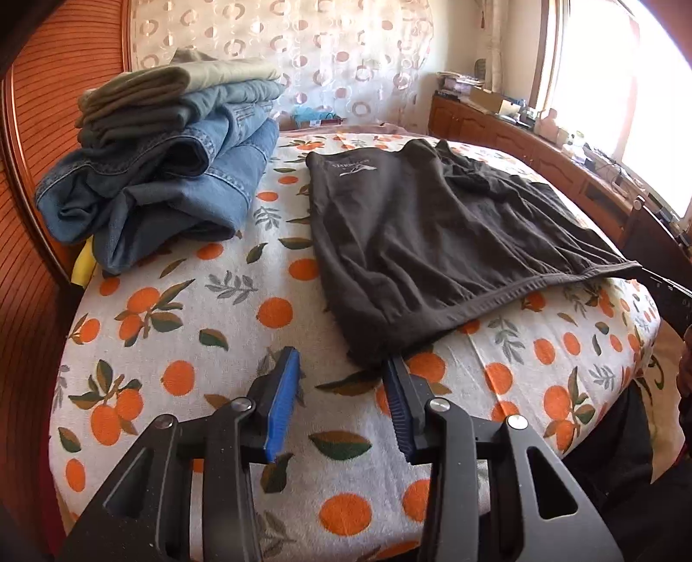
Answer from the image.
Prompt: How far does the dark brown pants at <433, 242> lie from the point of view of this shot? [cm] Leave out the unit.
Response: 18.0

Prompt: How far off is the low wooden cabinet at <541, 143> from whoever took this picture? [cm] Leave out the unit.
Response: 97.7

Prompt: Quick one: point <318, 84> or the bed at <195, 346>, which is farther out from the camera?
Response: point <318, 84>

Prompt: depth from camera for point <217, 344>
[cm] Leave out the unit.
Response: 12.6

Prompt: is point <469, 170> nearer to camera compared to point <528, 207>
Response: no

